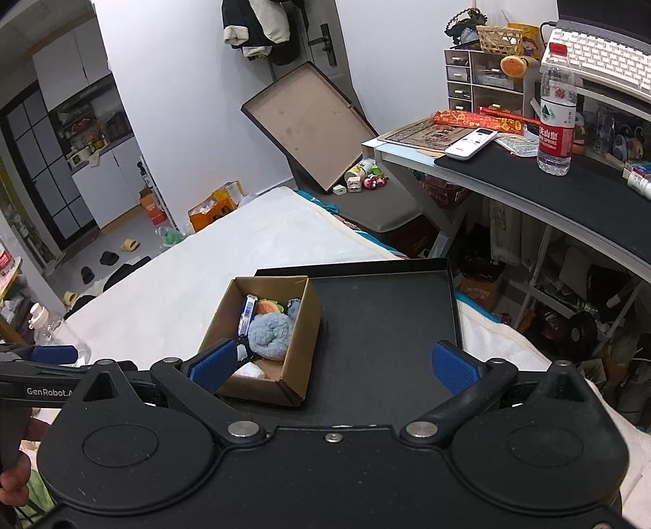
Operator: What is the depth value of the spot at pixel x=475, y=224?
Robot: ~90.3 cm.
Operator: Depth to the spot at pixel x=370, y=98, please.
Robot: ~101.7 cm.
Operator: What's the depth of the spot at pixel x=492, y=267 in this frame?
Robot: ~76.8 cm.
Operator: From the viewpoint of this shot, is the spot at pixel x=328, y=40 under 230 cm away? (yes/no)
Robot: Yes.
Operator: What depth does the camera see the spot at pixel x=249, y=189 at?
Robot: ~174.2 cm.
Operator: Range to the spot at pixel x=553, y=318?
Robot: ~72.6 cm.
